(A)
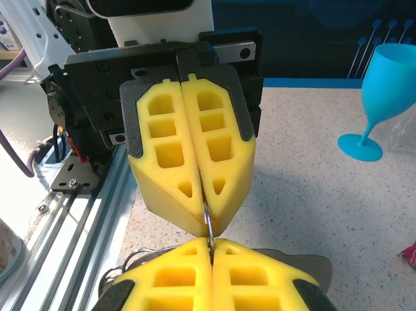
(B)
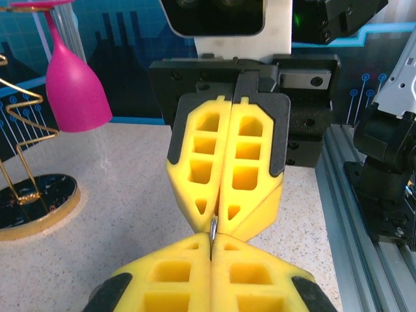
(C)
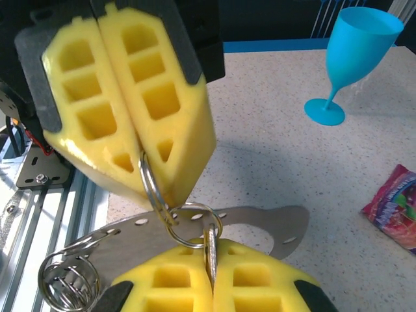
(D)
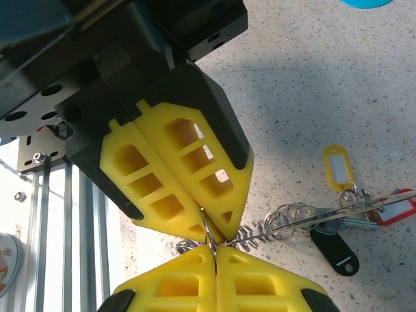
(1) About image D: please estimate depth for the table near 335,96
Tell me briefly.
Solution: It's about 29.3cm away.
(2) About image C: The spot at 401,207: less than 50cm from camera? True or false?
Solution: True.
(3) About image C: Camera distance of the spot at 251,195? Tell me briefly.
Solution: The depth is 35.5cm.
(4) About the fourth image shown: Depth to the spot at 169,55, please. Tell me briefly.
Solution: 8.1cm, roughly.
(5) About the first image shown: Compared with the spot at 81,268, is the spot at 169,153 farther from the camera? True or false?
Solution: False.
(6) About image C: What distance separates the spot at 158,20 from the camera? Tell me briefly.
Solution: The depth is 8.2cm.
